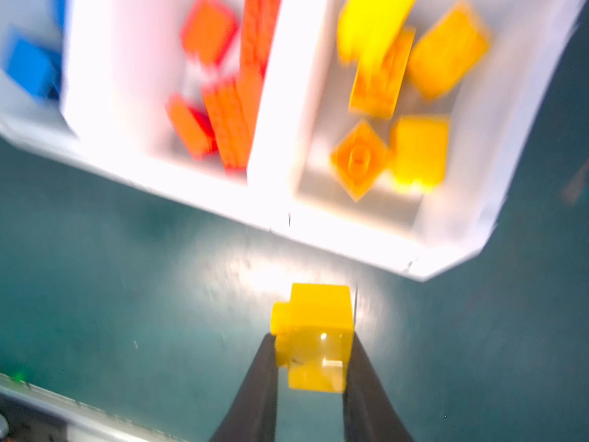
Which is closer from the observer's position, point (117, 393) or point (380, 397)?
point (380, 397)

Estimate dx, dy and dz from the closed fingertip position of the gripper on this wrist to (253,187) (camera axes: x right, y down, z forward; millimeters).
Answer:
(-27, -64, 51)

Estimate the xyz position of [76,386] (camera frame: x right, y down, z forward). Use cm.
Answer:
(-25.2, 17.8, 30.8)

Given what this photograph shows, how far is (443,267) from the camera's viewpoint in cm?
16.4

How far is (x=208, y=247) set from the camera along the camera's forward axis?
0.244 m

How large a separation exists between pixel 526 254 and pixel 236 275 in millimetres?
249

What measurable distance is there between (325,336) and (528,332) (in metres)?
0.235

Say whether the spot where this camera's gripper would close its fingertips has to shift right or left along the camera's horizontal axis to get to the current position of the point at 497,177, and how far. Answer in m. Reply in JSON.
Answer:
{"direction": "right", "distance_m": 0.103}

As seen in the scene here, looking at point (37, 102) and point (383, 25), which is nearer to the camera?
point (383, 25)

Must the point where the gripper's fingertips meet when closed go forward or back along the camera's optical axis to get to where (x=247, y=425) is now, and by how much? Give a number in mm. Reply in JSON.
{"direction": "back", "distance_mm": 40}

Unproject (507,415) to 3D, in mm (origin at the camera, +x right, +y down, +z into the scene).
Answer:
(191, 162, 224)

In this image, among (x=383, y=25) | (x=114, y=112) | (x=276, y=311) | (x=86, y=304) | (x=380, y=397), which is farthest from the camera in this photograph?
(x=86, y=304)

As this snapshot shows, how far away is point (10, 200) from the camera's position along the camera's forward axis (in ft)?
0.899

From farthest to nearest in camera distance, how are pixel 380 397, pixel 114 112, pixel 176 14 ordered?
pixel 176 14 > pixel 114 112 > pixel 380 397

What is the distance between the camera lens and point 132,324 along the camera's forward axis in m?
0.277

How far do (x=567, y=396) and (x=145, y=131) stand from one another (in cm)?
40.3

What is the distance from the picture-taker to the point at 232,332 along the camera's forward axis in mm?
256

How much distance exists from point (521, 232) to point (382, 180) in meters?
0.116

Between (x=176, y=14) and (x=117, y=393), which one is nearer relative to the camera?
(x=176, y=14)

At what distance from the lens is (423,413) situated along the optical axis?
0.783 ft

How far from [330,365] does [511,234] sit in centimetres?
20.3

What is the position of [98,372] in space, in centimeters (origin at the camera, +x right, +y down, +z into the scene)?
(-22.1, 16.0, 29.8)

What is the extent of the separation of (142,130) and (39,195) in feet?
0.576

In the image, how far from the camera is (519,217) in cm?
19.0

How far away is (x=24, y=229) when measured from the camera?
0.912 ft

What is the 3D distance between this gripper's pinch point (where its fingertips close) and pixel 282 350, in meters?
0.018

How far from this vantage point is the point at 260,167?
0.140 metres
